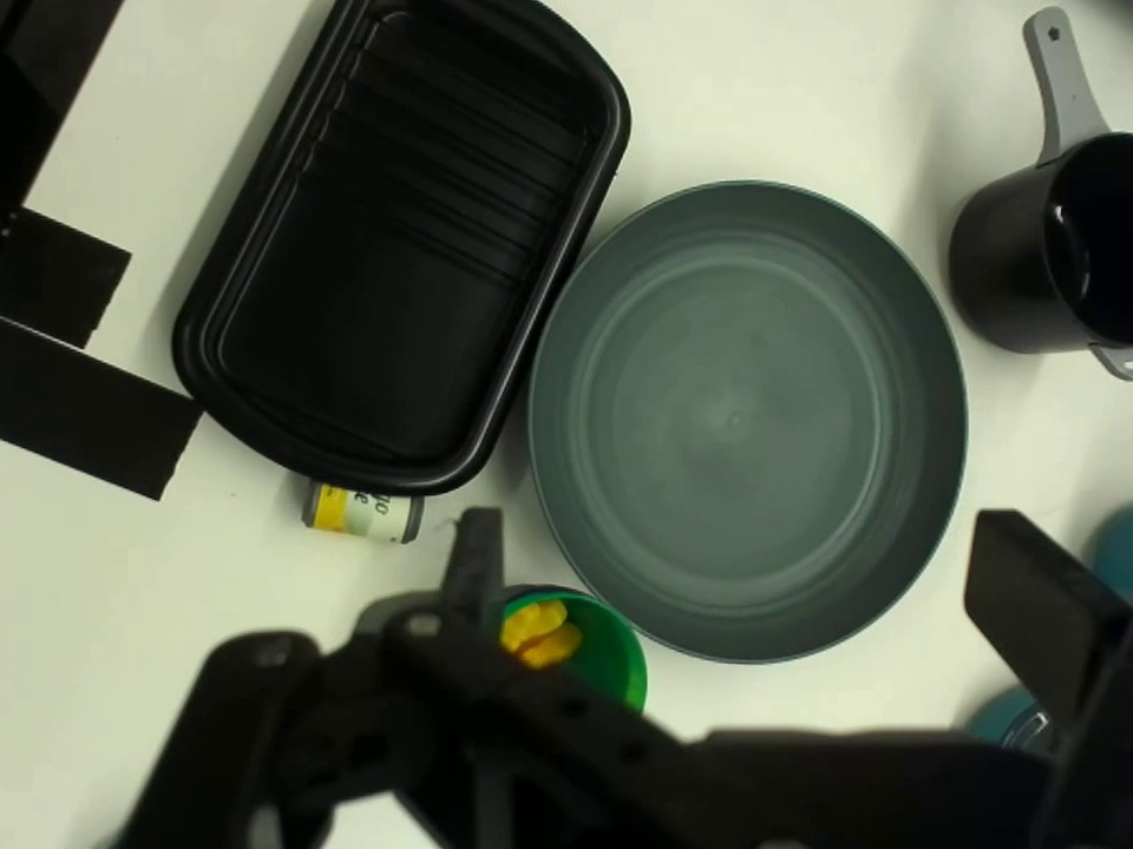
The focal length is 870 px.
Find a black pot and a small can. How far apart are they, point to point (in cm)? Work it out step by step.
Black pot: at (1081, 248), depth ≈ 54.4 cm
Small can: at (365, 513), depth ≈ 40.6 cm
Offset across the image ≈ 44.5 cm
Depth offset = 54.4 − 40.6 = 13.8 cm
Total distance = √(offset across the image² + depth offset²) = √(44.5² + 13.8²) = 46.6 cm
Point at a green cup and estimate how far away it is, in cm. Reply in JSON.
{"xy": [619, 655], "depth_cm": 38.9}
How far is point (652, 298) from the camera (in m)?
0.469
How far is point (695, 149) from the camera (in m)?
0.484
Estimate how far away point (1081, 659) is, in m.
0.124
